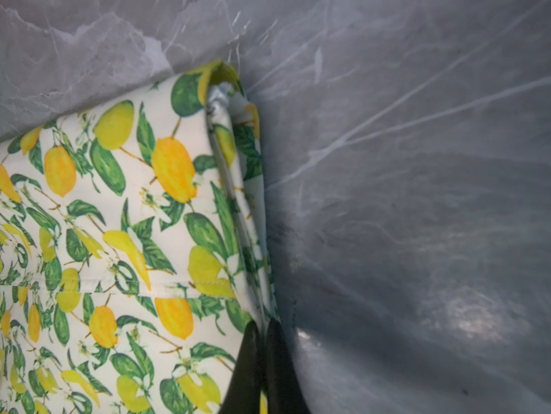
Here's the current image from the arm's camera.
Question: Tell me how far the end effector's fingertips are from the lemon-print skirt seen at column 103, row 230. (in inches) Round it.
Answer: 4 inches

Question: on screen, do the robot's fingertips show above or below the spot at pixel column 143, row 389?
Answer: above

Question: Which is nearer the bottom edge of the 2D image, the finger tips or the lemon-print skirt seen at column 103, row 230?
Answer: the finger tips

